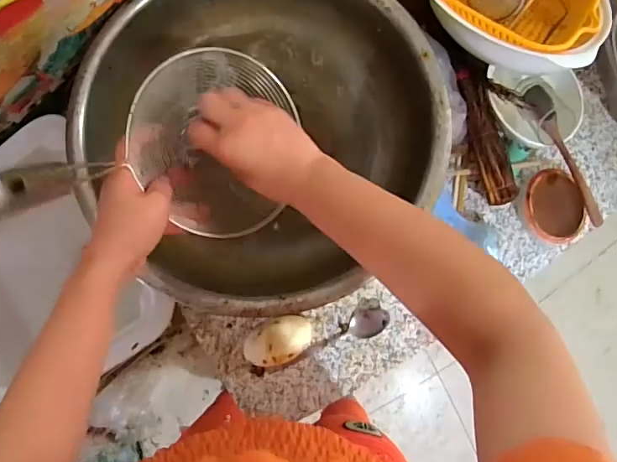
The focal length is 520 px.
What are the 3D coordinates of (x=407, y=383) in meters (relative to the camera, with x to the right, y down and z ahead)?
(0.273, 0.386, 1.296)

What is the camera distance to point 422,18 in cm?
61.3

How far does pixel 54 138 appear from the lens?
608mm

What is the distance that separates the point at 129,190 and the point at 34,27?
0.267 metres

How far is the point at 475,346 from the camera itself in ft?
1.083

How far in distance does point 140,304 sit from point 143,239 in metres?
0.251

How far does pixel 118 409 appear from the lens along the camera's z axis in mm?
1188

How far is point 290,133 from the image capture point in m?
0.417

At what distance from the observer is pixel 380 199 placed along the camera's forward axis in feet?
1.263

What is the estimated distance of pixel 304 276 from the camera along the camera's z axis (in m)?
0.564

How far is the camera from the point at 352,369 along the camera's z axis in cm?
62.2

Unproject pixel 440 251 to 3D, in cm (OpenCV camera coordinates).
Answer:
(9.3, 1.2, 35.2)

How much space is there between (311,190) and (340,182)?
2.5 cm

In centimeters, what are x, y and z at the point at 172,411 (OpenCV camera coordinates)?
(-36.2, 49.4, 131.2)

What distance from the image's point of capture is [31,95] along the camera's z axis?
0.584m
